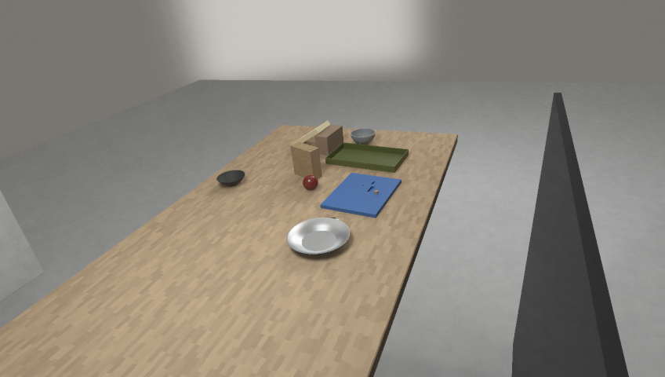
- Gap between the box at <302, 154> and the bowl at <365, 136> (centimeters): 22.2
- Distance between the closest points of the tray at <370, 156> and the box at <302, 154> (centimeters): 7.0
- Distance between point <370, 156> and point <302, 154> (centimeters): 24.0
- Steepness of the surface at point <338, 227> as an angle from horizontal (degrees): 30
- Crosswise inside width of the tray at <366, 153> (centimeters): 12.6
